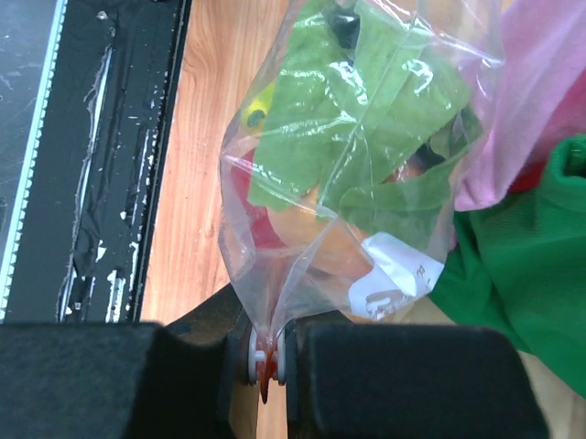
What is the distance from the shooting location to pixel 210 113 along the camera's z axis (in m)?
0.383

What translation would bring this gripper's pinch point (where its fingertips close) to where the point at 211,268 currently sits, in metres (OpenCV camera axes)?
(-0.074, 0.033, 0.214)

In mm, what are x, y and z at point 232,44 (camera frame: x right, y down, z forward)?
(-65, -193, 394)

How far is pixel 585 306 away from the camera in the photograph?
212 millimetres

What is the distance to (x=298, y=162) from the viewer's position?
11.9cm

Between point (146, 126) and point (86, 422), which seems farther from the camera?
point (146, 126)

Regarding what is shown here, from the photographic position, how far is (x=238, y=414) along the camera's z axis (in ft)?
0.226

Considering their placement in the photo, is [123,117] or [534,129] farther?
[123,117]

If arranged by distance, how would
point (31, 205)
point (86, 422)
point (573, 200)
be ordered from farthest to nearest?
point (31, 205) → point (573, 200) → point (86, 422)

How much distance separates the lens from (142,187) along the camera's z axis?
370mm

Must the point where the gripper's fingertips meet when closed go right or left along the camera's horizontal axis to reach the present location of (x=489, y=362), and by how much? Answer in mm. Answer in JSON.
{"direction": "right", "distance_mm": 24}

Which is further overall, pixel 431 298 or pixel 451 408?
pixel 431 298

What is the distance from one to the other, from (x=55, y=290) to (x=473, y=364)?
1.336 feet

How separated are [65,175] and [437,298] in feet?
1.318

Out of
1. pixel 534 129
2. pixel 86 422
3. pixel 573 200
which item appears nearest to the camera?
pixel 86 422

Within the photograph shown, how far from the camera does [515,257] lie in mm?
243

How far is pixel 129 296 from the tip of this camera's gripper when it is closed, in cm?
26.5

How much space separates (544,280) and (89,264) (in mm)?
393

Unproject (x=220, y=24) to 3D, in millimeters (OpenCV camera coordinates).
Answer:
(-79, -217, 396)

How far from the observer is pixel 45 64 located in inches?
14.76

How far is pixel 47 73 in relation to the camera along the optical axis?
374 mm

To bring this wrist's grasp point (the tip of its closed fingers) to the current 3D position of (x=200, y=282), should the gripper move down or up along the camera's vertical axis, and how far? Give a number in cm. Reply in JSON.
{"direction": "down", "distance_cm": 4.6}

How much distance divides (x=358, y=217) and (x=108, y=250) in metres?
0.324

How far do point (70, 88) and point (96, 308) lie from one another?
9.15 inches

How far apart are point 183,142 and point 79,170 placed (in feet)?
0.360

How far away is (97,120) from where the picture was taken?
0.372 meters

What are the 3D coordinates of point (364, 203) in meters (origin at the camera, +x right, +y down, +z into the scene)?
(0.023, -0.004, 0.112)
